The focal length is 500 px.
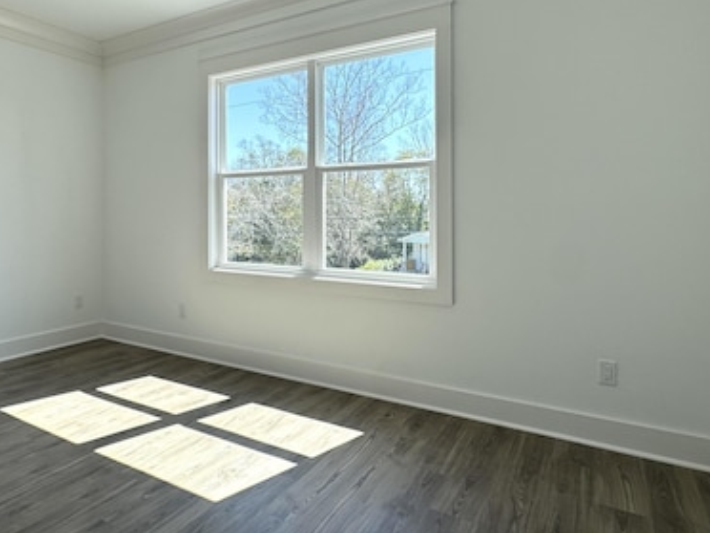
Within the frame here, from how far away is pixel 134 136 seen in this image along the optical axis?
4270 mm

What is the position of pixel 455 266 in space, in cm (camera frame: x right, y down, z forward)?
(57, -2, 313)

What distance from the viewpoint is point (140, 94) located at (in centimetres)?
419

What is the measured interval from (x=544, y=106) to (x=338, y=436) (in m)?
2.11

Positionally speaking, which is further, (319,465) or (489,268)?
(489,268)

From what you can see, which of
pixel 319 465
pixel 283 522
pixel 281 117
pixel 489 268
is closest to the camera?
pixel 283 522

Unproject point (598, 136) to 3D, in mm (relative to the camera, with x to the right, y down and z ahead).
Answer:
(1228, -691, 2737)

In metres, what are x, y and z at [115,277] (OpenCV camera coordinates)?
(-2.30, 0.10, 4.53)

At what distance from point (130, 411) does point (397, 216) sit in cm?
207

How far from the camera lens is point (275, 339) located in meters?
3.78

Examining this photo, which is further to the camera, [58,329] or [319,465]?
[58,329]

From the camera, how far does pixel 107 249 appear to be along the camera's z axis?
4.56 meters

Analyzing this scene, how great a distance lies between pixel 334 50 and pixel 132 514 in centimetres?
292

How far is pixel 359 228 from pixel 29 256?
2852mm

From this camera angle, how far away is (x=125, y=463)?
7.83ft

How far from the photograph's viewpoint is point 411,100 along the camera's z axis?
3.25 m

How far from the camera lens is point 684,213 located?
262 cm

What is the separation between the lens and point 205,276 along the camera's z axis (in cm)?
404

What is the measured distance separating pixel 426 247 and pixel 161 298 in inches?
95.0

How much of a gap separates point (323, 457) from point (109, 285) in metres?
3.06

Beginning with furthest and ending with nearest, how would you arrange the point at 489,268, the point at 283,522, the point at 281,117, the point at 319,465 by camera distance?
the point at 281,117, the point at 489,268, the point at 319,465, the point at 283,522

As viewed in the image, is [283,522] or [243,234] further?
[243,234]

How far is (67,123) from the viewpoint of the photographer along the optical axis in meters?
4.13
